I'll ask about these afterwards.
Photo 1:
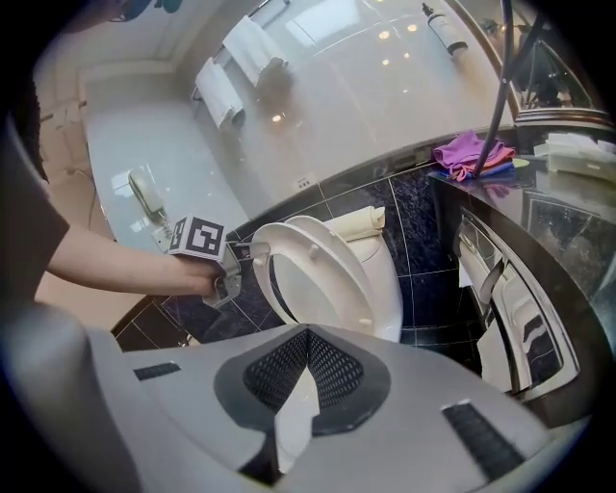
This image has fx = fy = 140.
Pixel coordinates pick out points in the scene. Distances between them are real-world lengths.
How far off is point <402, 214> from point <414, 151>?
Best guess: 20.0 cm.
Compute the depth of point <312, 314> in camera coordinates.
52.2 cm from the camera.
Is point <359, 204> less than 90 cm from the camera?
Yep
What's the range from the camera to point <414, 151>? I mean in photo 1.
Point <414, 151> sits about 31.4 cm away.
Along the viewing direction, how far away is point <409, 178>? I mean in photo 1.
I'd estimate 36.4 cm.
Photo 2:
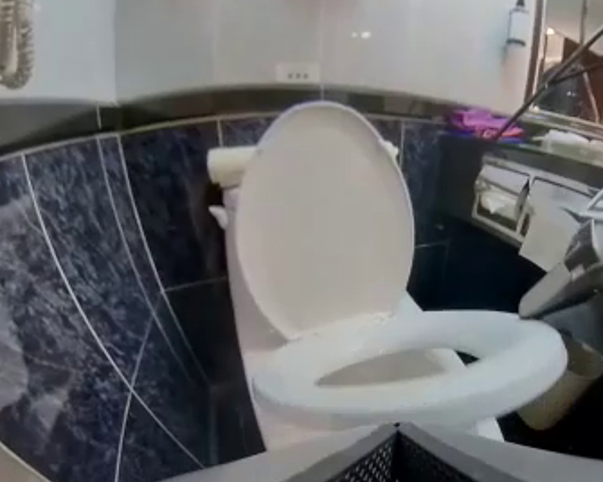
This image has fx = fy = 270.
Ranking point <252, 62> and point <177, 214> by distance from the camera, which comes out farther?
Point <177, 214> sits farther back.
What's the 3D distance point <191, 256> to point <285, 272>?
Estimated: 34.0 cm.
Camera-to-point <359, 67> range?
Close to 63.2 cm.
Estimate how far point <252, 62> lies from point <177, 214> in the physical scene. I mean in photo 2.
roughly 39.1 cm
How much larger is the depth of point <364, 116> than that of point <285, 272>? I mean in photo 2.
About 15.1 cm.
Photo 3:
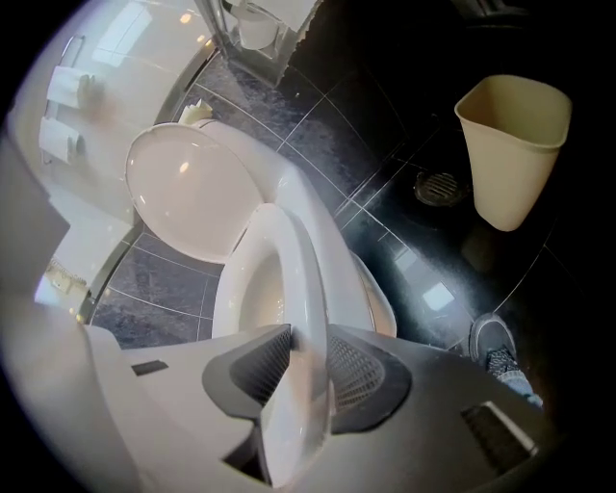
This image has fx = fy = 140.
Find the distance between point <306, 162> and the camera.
I'd estimate 54.1 cm.
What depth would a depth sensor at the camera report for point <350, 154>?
55.4 cm from the camera.
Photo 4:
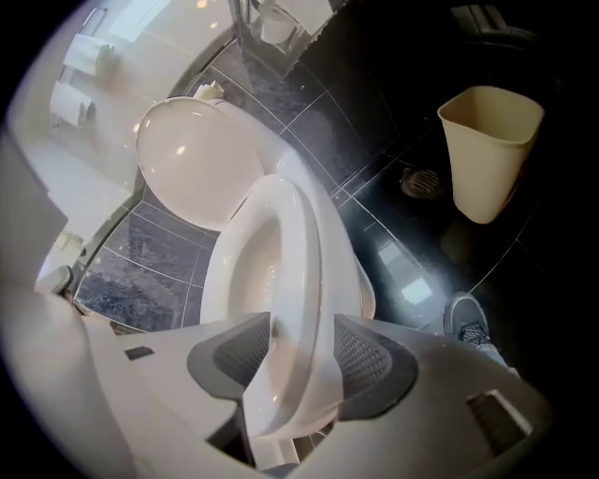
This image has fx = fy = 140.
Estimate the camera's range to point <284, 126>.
Roughly 47.7 cm.
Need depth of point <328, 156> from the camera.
Its depth is about 60.4 cm.
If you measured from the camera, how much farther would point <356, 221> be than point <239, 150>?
Looks like 28.8 cm.
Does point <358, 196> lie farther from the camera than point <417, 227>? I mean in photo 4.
Yep
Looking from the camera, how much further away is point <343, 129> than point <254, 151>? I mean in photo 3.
Point <343, 129> sits 15.8 cm further back.
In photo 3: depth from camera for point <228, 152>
Estimated at 26.1 cm.
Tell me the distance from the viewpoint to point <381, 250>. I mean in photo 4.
47.7 cm.
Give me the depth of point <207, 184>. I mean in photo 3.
Maybe 29.5 cm.
